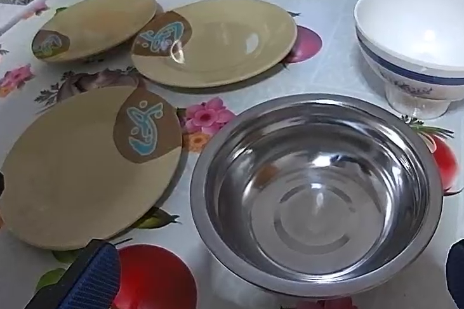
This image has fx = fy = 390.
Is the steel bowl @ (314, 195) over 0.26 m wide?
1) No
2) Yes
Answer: 1
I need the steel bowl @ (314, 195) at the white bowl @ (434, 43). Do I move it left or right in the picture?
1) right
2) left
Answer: 1
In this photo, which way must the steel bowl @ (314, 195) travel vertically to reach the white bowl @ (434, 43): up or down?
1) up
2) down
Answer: 1
